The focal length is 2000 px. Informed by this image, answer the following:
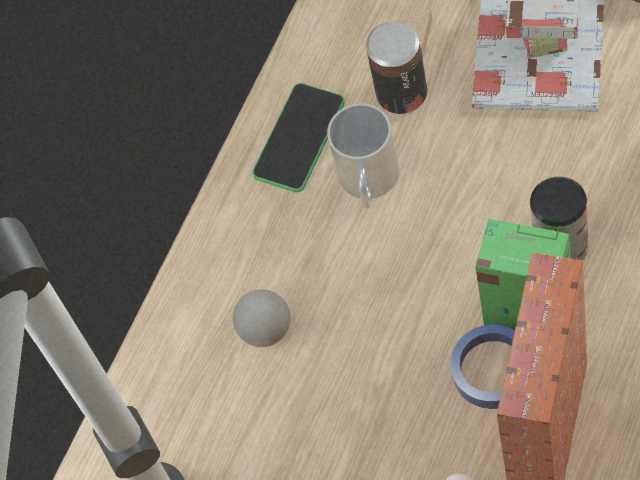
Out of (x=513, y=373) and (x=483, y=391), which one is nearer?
(x=513, y=373)

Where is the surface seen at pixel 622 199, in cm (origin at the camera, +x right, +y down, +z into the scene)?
(37.0, -5.0, 245.3)

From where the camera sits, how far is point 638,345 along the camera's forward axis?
236.3cm

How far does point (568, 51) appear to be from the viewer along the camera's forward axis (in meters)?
2.545

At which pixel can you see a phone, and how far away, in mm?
[297, 138], 2545 mm

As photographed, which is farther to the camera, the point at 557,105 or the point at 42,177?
the point at 42,177

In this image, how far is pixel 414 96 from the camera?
8.262ft

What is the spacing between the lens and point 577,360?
2230mm

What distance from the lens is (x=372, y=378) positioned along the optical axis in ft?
7.839

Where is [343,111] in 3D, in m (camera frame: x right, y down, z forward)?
(0.029, -0.157, 2.446)

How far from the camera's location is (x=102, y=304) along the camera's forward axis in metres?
3.293

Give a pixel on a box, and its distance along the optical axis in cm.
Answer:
(544, 371), 206.3 cm

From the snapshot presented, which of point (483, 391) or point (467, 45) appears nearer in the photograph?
point (483, 391)

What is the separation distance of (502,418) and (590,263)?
42.0cm

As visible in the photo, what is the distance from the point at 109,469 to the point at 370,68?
589 millimetres

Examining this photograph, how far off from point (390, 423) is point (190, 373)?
25.4 cm

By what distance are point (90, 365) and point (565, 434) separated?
1.849ft

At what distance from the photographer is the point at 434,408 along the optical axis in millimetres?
2361

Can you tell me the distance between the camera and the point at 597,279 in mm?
2409
